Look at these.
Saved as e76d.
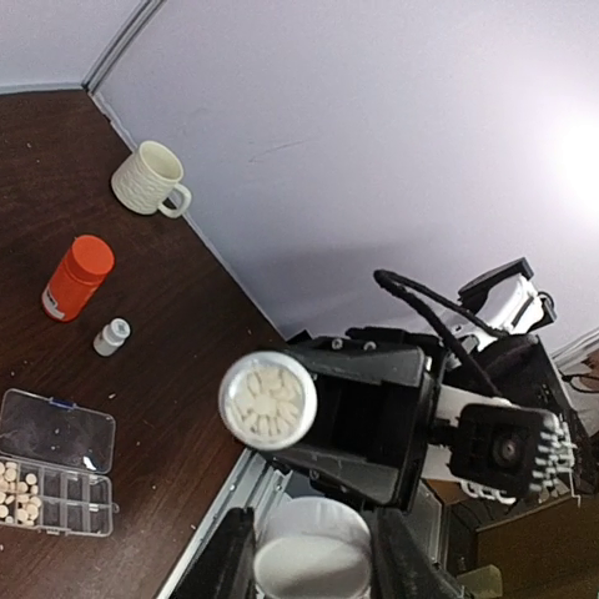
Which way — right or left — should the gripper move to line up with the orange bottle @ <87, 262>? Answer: left
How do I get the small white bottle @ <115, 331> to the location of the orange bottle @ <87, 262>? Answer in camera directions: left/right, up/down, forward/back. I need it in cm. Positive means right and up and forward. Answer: -0.7, 7.4, -5.6
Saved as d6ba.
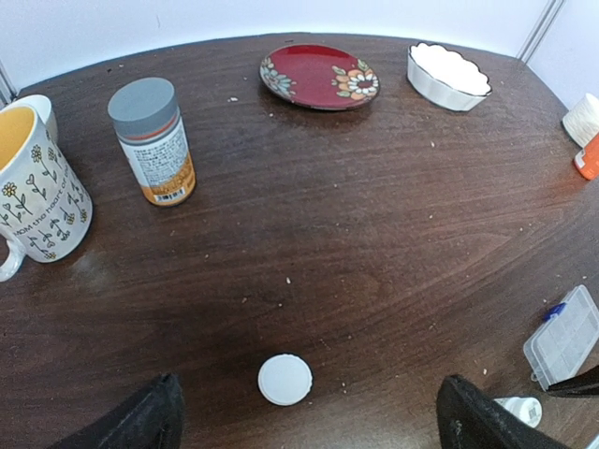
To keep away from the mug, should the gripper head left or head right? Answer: right
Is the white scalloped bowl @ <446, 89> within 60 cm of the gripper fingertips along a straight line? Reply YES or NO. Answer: YES
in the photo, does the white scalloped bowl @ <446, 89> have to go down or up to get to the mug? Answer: down
